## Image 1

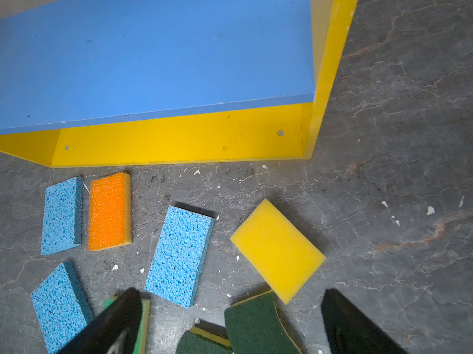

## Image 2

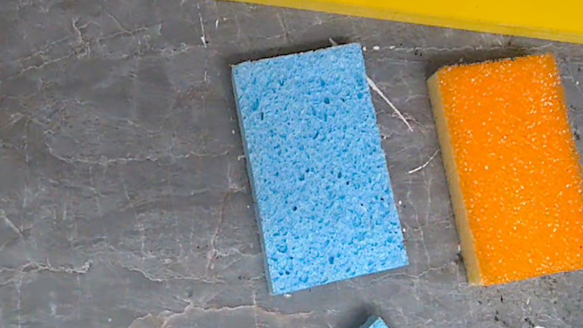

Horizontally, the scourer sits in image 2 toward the right.
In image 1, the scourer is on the left.
